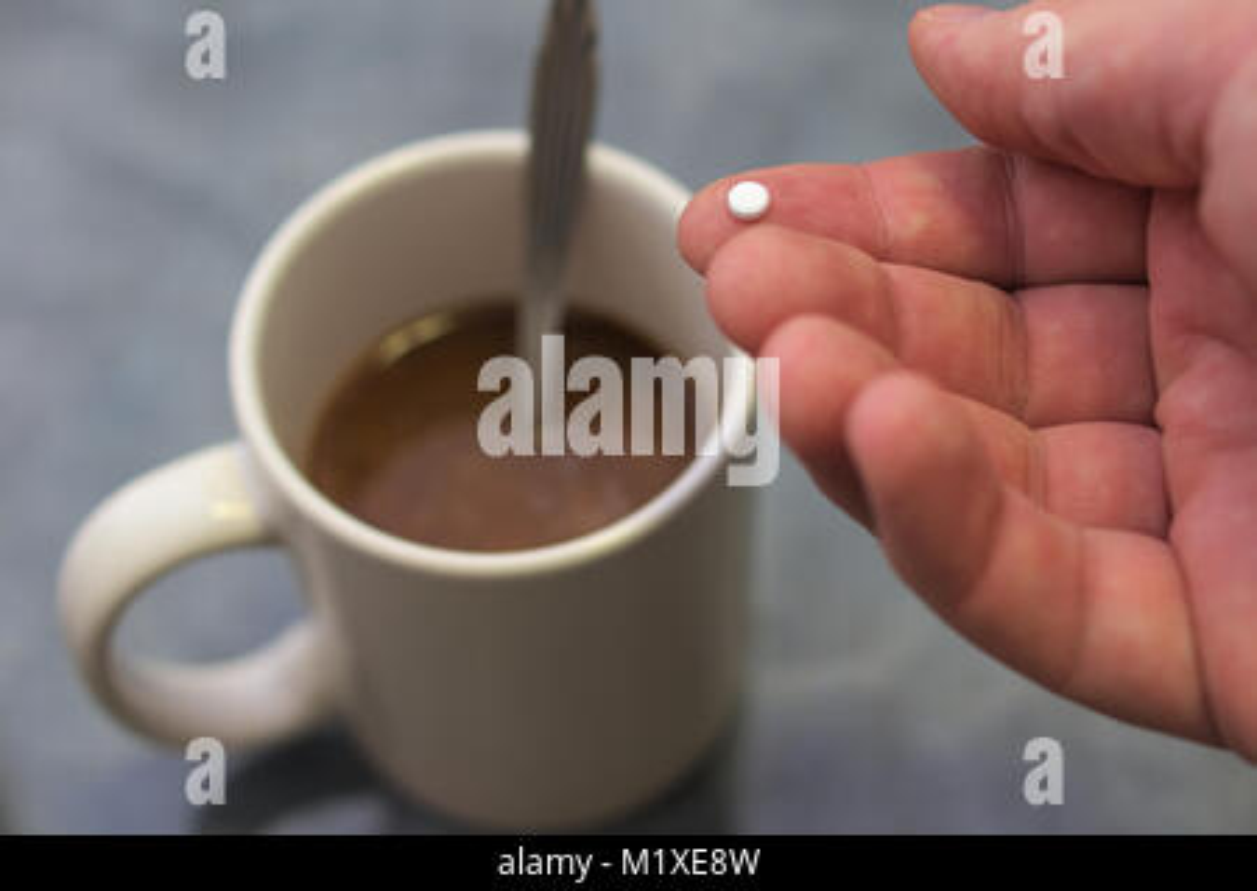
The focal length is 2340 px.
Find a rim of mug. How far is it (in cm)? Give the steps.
Position in the image: (347, 520)
Opposite edges: (263, 252), (677, 509)
Apparent size = √((677 - 263)² + (509 - 252)²) = 487 px
Actual size ≈ 7.6 cm
Depth = focal length · actual size / apparent size = 2340 · 7.6 / 487 = 36.5 cm
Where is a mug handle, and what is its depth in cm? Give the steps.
Position in the image: (155, 551)
Opposite edges: (127, 484), (247, 744)
Apparent size = √((247 - 127)² + (744 - 484)²) = 286 px
Actual size ≈ 4.6 cm
Depth = focal length · actual size / apparent size = 2340 · 4.6 / 286 = 37.6 cm
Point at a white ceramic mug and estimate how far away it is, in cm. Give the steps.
Position in the image: (437, 618)
Opposite edges: (386, 155), (487, 819)
Apparent size = √((487 - 386)² + (819 - 155)²) = 672 px
Actual size ≈ 11.0 cm
Depth = focal length · actual size / apparent size = 2340 · 11.0 / 672 = 38.3 cm
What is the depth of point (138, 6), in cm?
51.0
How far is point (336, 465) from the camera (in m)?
0.397
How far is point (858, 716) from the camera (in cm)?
43.6
